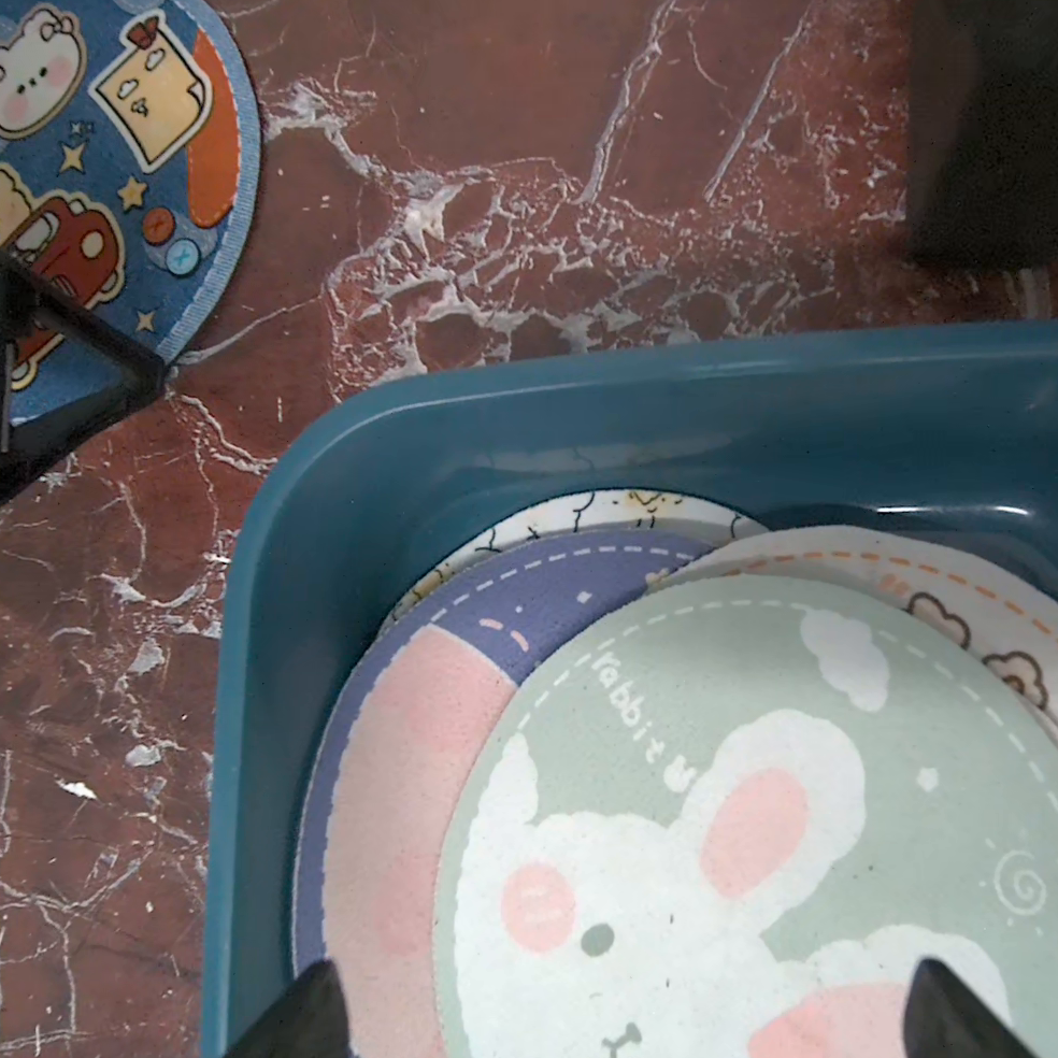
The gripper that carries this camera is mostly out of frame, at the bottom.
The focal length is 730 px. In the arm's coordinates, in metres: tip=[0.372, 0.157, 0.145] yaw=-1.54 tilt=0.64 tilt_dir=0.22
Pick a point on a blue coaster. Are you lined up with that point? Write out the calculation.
Blue coaster: at (60, 130)
Where the gripper would land if lowered straight down: (671, 852)
Offset right in the picture ≈ -0.240 m
Offset up in the picture ≈ 0.239 m
Picture right, in the arm's axes = (cos(yaw), sin(yaw)) = (cos(-1.54), sin(-1.54)) = (0.031, -1.000)
Picture up, in the arm's axes = (-sin(yaw), cos(yaw)) = (1.000, 0.031)
Move = offset right · picture right + offset up · picture up = -0.240 · (0.031, -1.000) + 0.239 · (1.000, 0.031) = (0.232, 0.247) m
New position = tip + move = (0.372, 0.157) + (0.232, 0.247) = (0.604, 0.404) m
Length of the move = √(0.232² + 0.247²) = 0.339 m
Lined up (within 0.02 m)? 0.339 ≥ 0.02, so no
